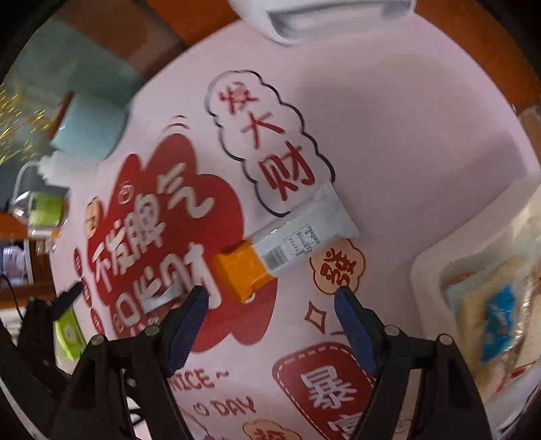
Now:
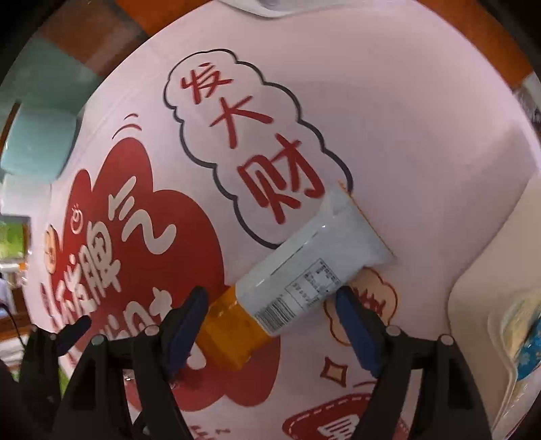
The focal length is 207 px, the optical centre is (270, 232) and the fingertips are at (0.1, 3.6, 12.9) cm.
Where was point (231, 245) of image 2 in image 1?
[250, 213]
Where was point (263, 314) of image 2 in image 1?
[267, 260]
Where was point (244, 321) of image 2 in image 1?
[253, 262]
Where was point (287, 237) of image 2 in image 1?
[288, 210]
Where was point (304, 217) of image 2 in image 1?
[300, 197]
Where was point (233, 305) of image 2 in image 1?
[246, 254]
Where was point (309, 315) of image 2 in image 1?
[299, 264]
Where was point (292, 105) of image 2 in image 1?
[299, 121]
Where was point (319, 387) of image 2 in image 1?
[303, 330]
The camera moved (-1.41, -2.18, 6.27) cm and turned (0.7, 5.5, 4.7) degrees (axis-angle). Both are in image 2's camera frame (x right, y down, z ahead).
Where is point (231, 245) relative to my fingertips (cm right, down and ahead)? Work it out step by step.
Same point in image 1: (250, 213)
Lens distortion: small
Corrected for the turn = (250, 213) rotated by (-0.7, -5.5, -4.7) degrees = (228, 218)
Parallax in y = 218 - 245 = -27 px
Pixels from centre = 218 - 232 = -14 px
Depth = (focal length × move down - pixels from centre × move ahead) / parallax = (207 × (-2.18) - (-14) × 6.27) / (-27) = (-451.26 - (-87.78)) / (-27) = -363.48 / (-27) = 13.5 cm
Right of the camera = (x - centre x) × depth / focal length = (231 - 270) × 13.5 / 207 = -2.5 cm
Down from the camera = (y - centre y) × depth / focal length = (245 - 232) × 13.5 / 207 = 0.8 cm
Offset = (right, down, depth) - fingertips = (-2.5, 0.8, 13.5) - (0.1, 3.6, 12.9) = (-2.6, -2.8, 0.6) cm
If I closed now, would that point be between the fingertips? no
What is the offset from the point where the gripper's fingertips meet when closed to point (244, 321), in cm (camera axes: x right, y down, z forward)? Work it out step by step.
Same point in image 1: (253, 262)
Lens distortion: too large to triangulate
Estimated depth ≈ 11.3 cm
Right of the camera ≈ -1.6 cm
Down from the camera ≈ 5.2 cm
Offset = (right, down, depth) - fingertips = (-1.6, 5.2, 11.3) - (0.1, 3.6, 12.9) = (-1.7, 1.6, -1.6) cm
If I closed now, would that point be between the fingertips? maybe
